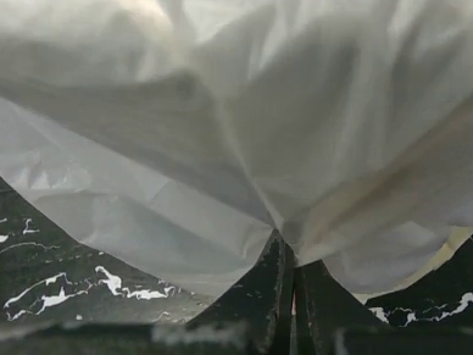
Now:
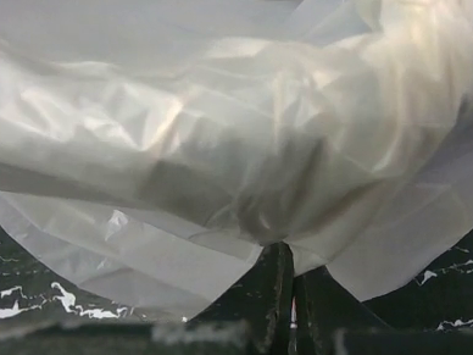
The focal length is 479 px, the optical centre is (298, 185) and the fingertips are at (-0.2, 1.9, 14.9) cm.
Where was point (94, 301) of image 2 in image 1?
[140, 282]
